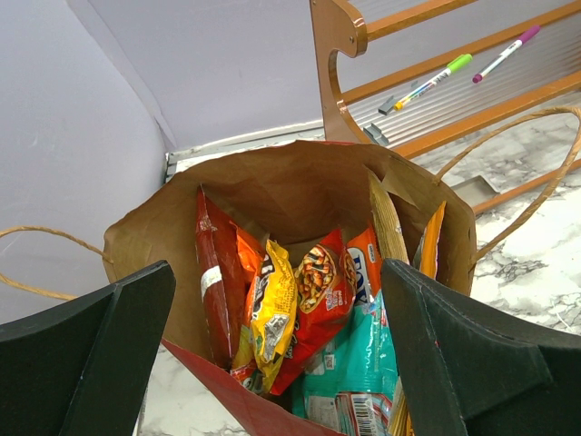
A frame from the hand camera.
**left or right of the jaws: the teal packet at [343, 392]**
Right for the teal packet at [343, 392].

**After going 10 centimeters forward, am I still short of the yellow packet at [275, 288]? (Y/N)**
N

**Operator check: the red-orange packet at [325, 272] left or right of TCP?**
For the red-orange packet at [325, 272], it's right.

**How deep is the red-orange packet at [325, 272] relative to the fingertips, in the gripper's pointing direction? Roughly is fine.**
It's 0.08 meters.

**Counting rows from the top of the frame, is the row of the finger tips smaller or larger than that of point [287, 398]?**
The row number is smaller for the finger tips.

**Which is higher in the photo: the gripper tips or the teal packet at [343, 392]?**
In the photo, the gripper tips appear higher than the teal packet at [343, 392].

